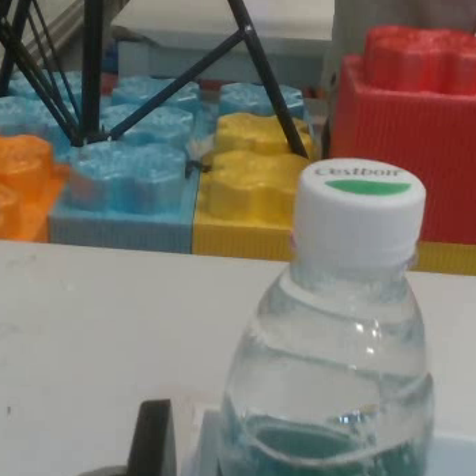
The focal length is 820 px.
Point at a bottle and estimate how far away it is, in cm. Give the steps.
Position in the image: (325, 435)
Edges: (239, 345), (425, 368)
Size in pixels = √((425 - 239)² + (368 - 345)²) = 187 px
Physical size ≈ 5.0 cm
Depth = focal length × physical size / size in pixels = 820 × 5.0 / 187 = 21.9 cm
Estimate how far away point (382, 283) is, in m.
0.208
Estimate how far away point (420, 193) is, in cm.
20.1
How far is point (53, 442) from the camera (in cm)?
39.6
